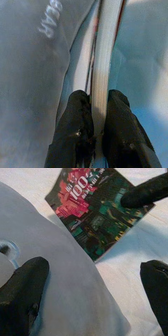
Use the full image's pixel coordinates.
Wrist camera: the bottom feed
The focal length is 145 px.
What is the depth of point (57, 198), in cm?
32.2
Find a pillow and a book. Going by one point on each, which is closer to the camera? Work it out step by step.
Pillow: at (69, 282), depth ~ 12.9 cm
Book: at (98, 207), depth ~ 26.5 cm
Compare the depths: 12.9 < 26.5
Closer to the camera: pillow
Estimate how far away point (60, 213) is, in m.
0.320
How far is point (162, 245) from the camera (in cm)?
31.8
